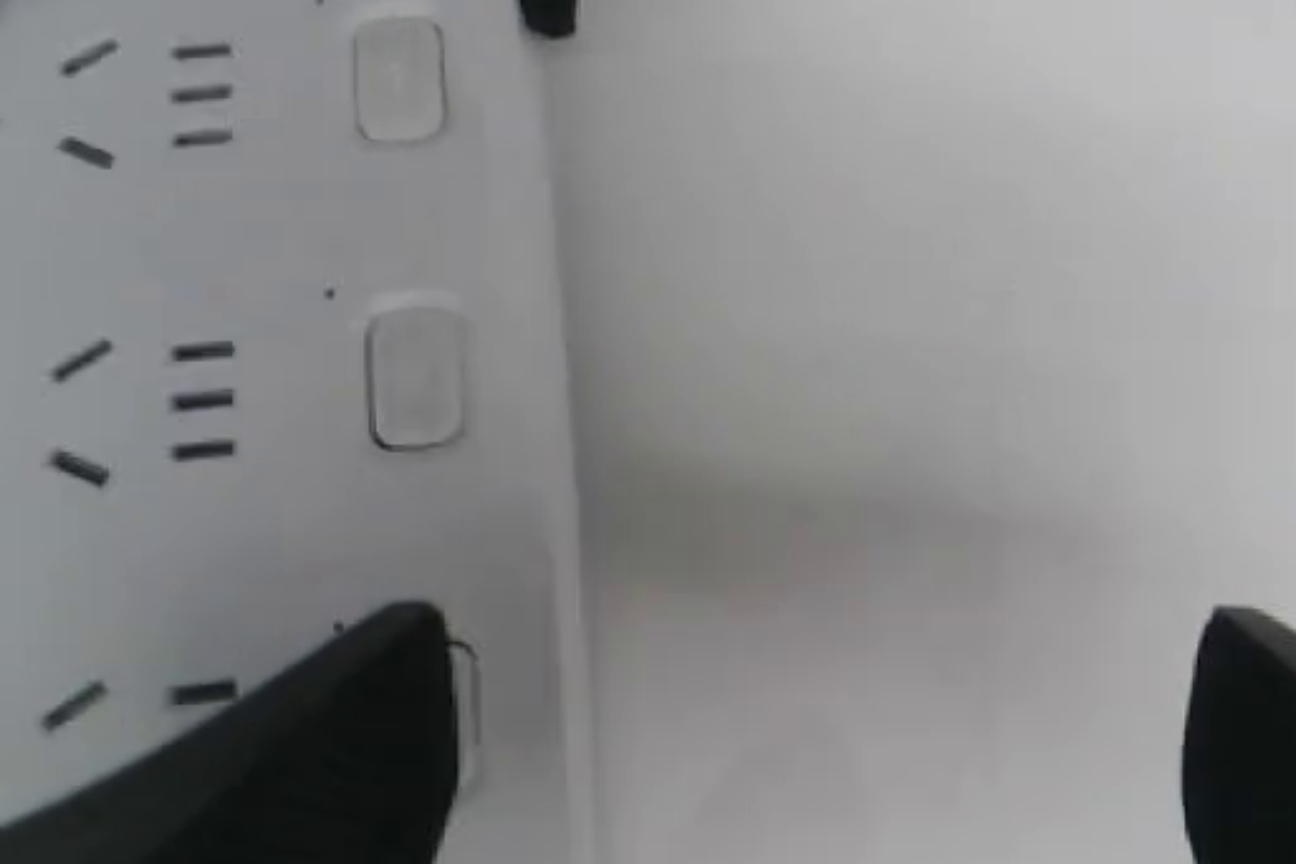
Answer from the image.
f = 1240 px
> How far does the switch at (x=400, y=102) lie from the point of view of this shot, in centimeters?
16.8 cm
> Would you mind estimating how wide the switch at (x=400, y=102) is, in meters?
0.012 m
